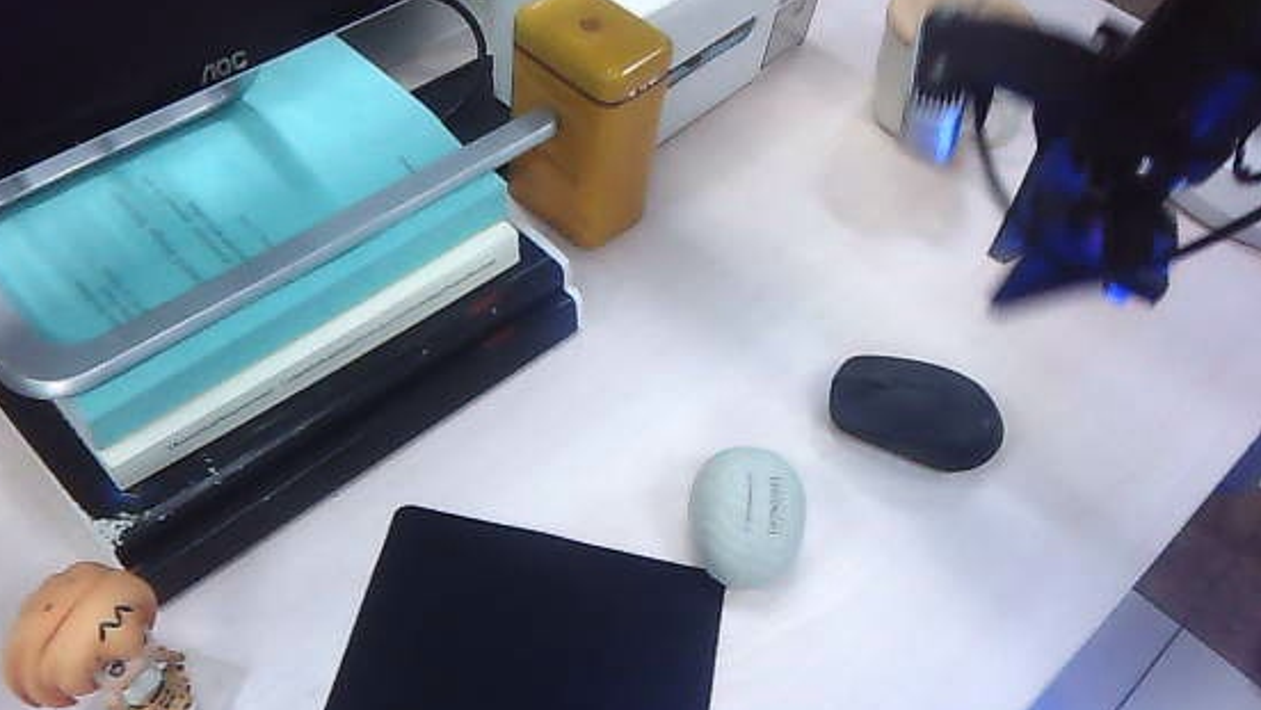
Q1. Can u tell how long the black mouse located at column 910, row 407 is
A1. 96 millimetres.

